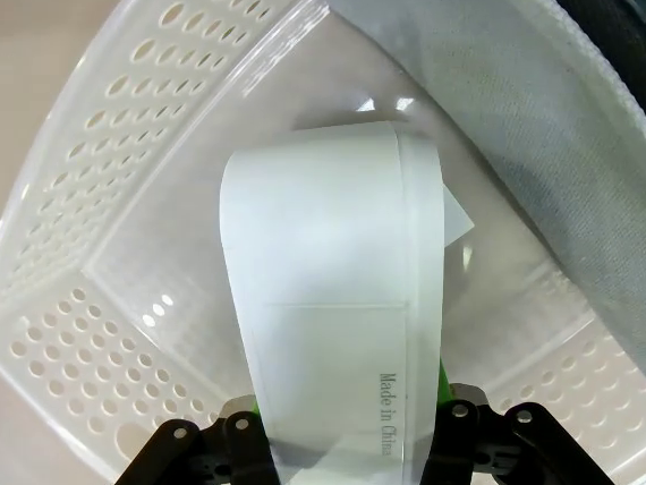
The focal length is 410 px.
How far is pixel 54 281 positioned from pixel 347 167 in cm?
16.5

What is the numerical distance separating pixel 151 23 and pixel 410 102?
0.10m

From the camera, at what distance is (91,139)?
0.11 m

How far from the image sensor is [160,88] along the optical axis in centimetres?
12.3

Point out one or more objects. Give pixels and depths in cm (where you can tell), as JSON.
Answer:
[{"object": "box", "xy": [333, 307], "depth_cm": 8.6}, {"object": "pouch", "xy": [526, 115]}]

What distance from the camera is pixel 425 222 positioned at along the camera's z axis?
0.08m

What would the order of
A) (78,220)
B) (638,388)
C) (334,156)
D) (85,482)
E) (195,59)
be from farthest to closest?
(85,482), (638,388), (78,220), (195,59), (334,156)

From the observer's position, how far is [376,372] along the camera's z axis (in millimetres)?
90

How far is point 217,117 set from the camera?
0.521ft

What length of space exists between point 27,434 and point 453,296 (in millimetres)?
374

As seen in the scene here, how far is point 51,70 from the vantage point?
158 mm

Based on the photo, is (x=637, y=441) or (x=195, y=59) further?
(x=637, y=441)

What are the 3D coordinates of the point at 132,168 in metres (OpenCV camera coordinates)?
(-0.078, -0.030, 0.154)

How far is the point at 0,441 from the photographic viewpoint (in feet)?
0.98

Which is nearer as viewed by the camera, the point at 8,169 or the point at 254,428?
the point at 254,428

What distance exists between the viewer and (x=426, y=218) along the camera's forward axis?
0.257 feet

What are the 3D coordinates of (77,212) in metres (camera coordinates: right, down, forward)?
(-0.099, -0.012, 0.145)

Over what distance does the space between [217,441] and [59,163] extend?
3.76 inches
